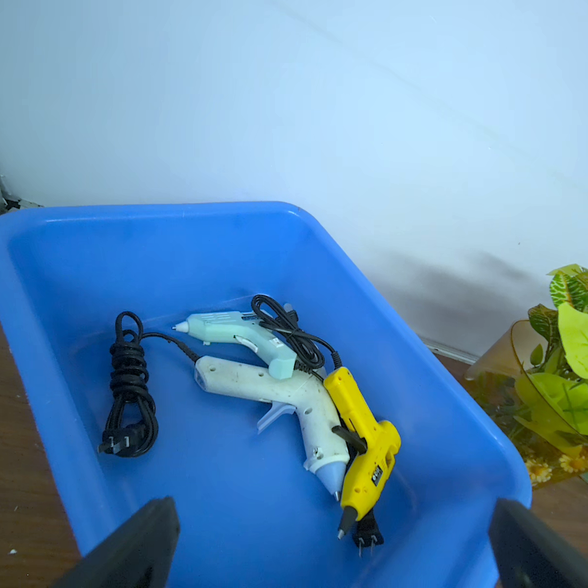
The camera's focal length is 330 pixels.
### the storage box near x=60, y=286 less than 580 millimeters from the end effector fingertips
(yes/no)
yes

